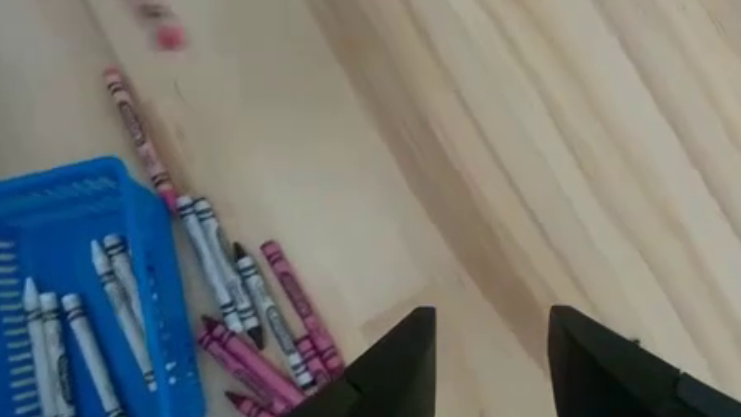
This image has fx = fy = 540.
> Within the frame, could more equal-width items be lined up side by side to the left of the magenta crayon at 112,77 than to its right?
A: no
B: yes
A: no
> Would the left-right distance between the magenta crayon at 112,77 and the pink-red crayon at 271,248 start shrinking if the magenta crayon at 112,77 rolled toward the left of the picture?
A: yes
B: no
B: no
